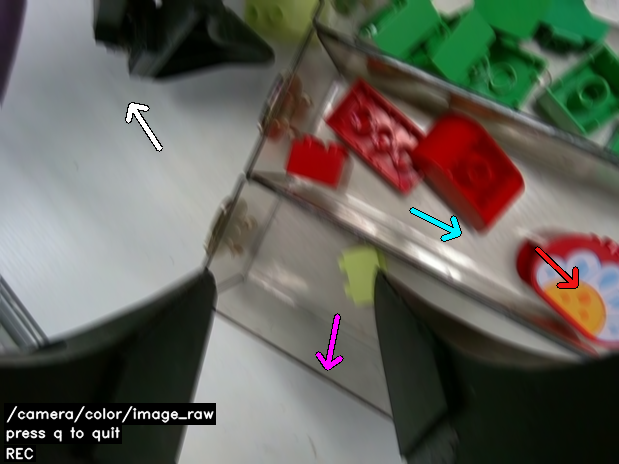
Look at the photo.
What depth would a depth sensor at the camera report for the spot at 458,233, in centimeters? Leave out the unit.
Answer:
23.2
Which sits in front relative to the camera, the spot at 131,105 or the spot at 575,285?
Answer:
spot at 575,285
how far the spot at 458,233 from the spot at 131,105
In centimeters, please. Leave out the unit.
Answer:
25.0
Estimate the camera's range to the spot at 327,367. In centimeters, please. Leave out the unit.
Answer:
21.3
